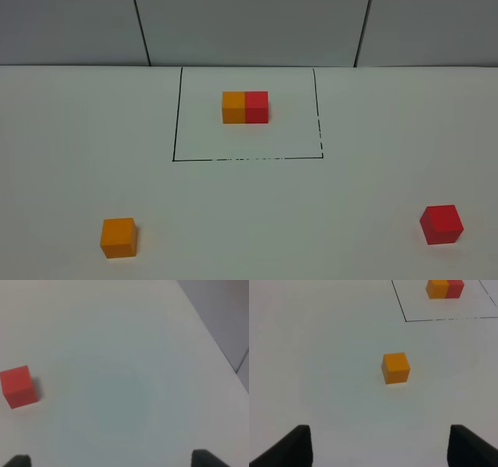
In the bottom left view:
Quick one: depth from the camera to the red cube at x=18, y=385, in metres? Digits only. 0.322
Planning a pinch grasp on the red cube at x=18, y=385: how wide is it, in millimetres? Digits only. 41
